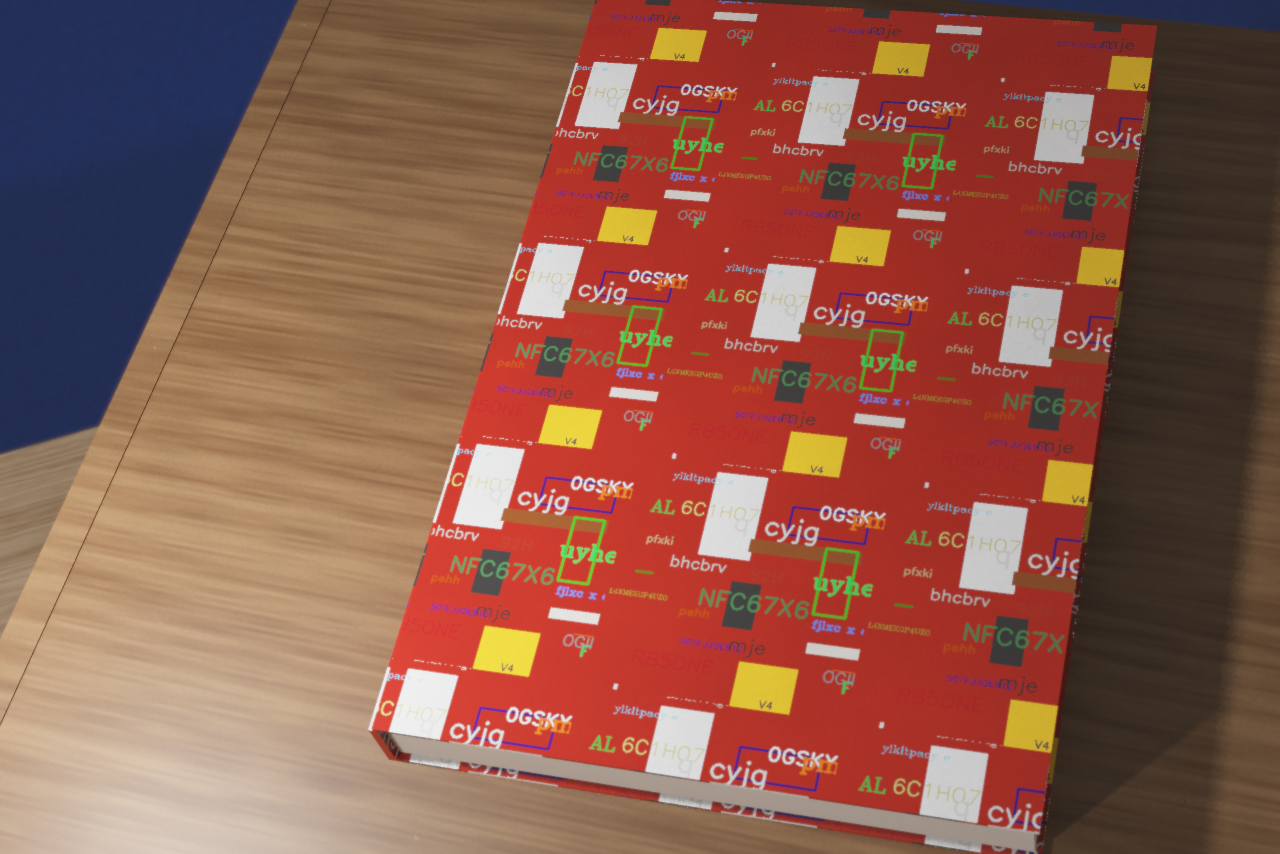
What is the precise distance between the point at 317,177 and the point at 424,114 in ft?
0.115

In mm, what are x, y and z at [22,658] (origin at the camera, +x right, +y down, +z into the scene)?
(-153, 57, 535)

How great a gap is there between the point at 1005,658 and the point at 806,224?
12.9cm

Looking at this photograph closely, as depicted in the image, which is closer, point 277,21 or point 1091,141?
point 1091,141

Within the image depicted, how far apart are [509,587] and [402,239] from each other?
4.95 inches

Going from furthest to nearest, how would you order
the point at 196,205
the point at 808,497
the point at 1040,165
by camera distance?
the point at 196,205, the point at 1040,165, the point at 808,497

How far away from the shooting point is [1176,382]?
52.0 centimetres

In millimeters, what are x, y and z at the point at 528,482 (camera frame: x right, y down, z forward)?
(-27, 13, 515)

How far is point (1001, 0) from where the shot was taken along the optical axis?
90.43 inches

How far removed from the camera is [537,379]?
530 mm

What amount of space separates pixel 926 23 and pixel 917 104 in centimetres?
2.7

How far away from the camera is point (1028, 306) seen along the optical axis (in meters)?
0.516

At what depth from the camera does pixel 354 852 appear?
49.3 cm

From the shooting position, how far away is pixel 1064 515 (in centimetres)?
48.6

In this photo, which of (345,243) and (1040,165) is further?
(345,243)

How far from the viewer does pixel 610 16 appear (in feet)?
1.928

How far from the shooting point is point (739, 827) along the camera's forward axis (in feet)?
1.575
